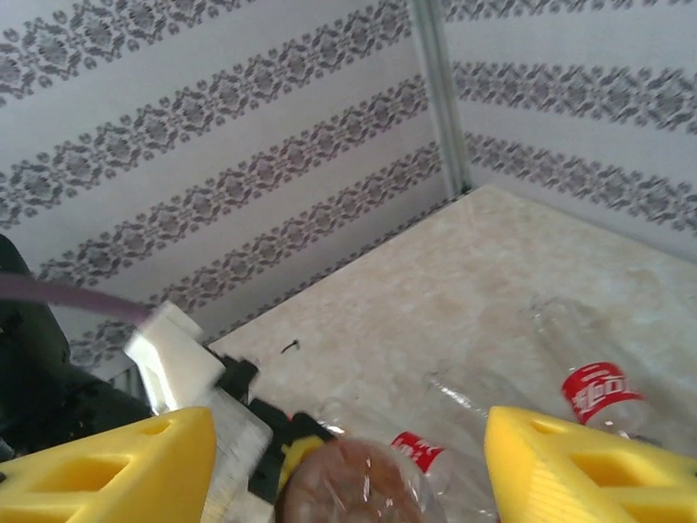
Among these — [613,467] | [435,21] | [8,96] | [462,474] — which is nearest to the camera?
[613,467]

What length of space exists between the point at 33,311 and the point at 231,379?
8.0 centimetres

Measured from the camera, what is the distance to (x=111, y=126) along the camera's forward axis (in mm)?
600

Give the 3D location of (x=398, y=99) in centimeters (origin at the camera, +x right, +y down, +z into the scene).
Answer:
(9.0, -30.5, 78.4)

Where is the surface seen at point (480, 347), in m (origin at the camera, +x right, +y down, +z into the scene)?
(0.171, 0.105, 0.554)

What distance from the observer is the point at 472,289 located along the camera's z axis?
25.22 inches

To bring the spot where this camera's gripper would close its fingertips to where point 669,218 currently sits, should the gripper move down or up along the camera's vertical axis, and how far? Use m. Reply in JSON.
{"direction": "up", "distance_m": 0.097}

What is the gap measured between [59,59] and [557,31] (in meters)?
0.65

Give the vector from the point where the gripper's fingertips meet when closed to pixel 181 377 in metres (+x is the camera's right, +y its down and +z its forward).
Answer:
(-0.052, -0.001, 0.038)

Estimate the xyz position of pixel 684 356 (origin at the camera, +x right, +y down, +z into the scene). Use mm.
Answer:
(362, 98, 457)

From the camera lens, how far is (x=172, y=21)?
581 millimetres

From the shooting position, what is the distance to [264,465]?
0.19 metres

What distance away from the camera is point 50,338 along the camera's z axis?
6.50 inches

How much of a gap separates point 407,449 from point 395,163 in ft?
1.86

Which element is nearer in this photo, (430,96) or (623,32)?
(623,32)

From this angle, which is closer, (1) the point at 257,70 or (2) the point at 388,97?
(1) the point at 257,70

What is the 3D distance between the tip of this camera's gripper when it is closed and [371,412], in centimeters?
46.2

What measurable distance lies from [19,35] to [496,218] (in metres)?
0.73

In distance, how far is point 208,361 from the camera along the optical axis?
0.452ft

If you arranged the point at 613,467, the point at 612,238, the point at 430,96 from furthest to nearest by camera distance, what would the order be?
the point at 430,96 > the point at 612,238 > the point at 613,467

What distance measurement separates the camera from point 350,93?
2.424ft

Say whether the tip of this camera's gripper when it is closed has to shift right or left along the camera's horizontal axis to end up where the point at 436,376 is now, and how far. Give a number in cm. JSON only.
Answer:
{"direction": "right", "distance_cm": 10.6}

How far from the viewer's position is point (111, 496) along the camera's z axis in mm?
58

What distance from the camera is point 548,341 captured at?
20.60 inches

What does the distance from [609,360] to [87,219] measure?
0.72m

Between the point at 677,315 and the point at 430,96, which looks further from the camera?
the point at 430,96

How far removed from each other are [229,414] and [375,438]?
0.41 metres
